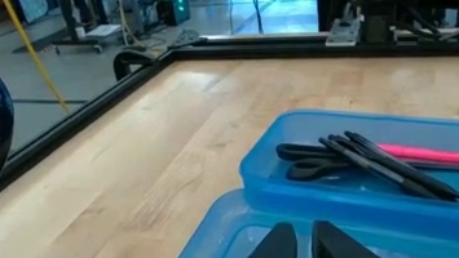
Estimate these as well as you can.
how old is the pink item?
The photo doesn't show its age, so I can't tell.

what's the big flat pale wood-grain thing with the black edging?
It's a wooden tabletop.

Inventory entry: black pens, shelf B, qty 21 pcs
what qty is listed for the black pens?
The entry lists 21 pcs.

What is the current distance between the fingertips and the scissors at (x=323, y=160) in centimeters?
From the fingertips, the distance to the scissors at (x=323, y=160) comes to 28.5 centimeters.

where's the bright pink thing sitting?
It's in the blue plastic container, next to some black items.

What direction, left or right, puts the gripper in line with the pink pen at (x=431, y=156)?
The pink pen at (x=431, y=156) is positioned to the gripper's right.

